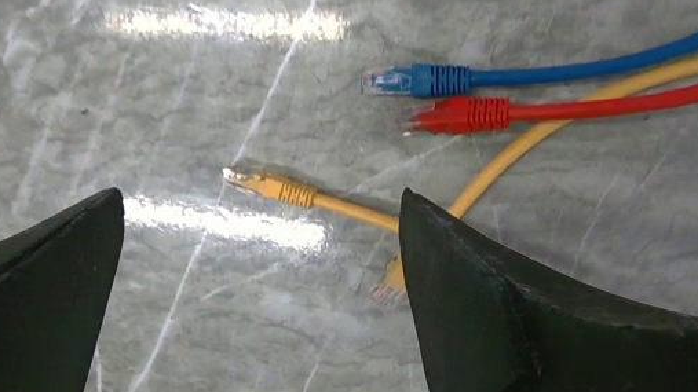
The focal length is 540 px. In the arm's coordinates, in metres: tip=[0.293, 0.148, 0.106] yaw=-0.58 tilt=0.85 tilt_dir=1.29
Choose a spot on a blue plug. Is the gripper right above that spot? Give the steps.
Blue plug: pixel (412, 80)
Where the gripper would land: (338, 164)
Error right in the picture ≈ 0.032 m
Error up in the picture ≈ 0.037 m
Picture right, in the arm's axes = (cos(yaw), sin(yaw)) = (cos(-0.58), sin(-0.58)) = (0.836, -0.548)
Picture up, in the arm's axes = (-sin(yaw), cos(yaw)) = (0.548, 0.836)
Move = error right × picture right + error up × picture up = 0.032 × (0.836, -0.548) + 0.037 × (0.548, 0.836) = (0.047, 0.013) m
Goal = tip + move = (0.293, 0.148) + (0.047, 0.013) = (0.340, 0.161) m
Length of the move = √(0.047² + 0.013²) = 0.049 m
Lined up (within 0.02 m)? 0.049 ≥ 0.02, so no
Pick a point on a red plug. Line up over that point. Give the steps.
Red plug: pixel (453, 115)
Where the gripper would land: (338, 164)
Error right in the picture ≈ 0.048 m
Error up in the picture ≈ 0.023 m
Picture right, in the arm's axes = (cos(yaw), sin(yaw)) = (cos(-0.58), sin(-0.58)) = (0.836, -0.548)
Picture up, in the arm's axes = (-sin(yaw), cos(yaw)) = (0.548, 0.836)
Move = error right × picture right + error up × picture up = 0.048 × (0.836, -0.548) + 0.023 × (0.548, 0.836) = (0.053, -0.007) m
Goal = tip + move = (0.293, 0.148) + (0.053, -0.007) = (0.346, 0.141) m
Length of the move = √(0.053² + (-0.007)²) = 0.053 m
Lined up before moving (within 0.02 m)? 0.053 ≥ 0.02, so no
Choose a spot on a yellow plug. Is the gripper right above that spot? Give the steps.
Yellow plug: pixel (267, 183)
Where the gripper would land: (338, 164)
Error right in the picture ≈ -0.029 m
Error up in the picture ≈ -0.008 m
Picture right, in the arm's axes = (cos(yaw), sin(yaw)) = (cos(-0.58), sin(-0.58)) = (0.836, -0.548)
Picture up, in the arm's axes = (-sin(yaw), cos(yaw)) = (0.548, 0.836)
Move = error right × picture right + error up × picture up = -0.029 × (0.836, -0.548) + (-0.008) × (0.548, 0.836) = (-0.029, 0.009) m
Goal = tip + move = (0.293, 0.148) + (-0.029, 0.009) = (0.264, 0.157) m
Length of the move = √((-0.029)² + 0.009²) = 0.030 m
Lined up (within 0.02 m)? 0.030 ≥ 0.02, so no
